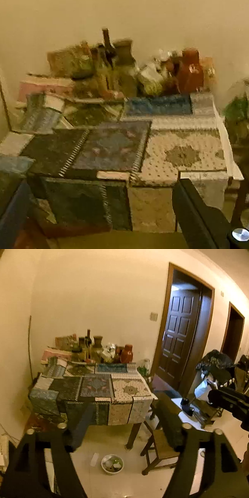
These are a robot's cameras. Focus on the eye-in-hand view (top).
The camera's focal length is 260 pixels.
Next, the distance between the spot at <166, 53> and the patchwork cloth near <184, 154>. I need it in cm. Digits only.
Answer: 62.3
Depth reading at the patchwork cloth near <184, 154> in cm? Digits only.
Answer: 64.5
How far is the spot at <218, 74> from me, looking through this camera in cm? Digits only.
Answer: 113.2
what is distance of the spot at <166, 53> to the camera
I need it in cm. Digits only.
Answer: 112.2
